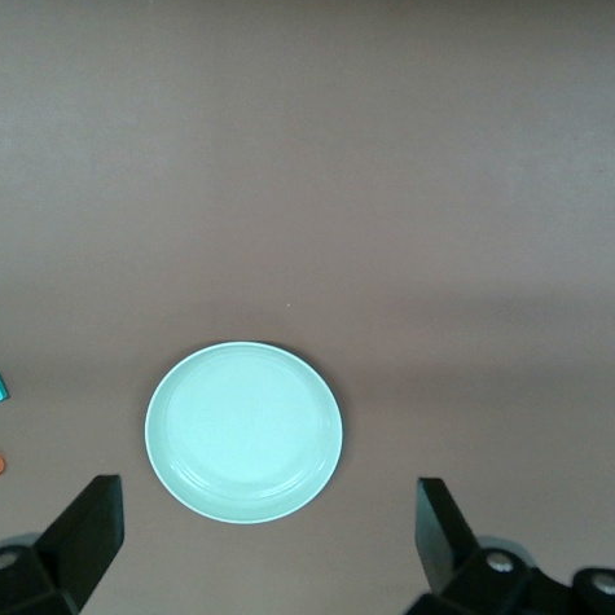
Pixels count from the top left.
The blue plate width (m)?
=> 0.197
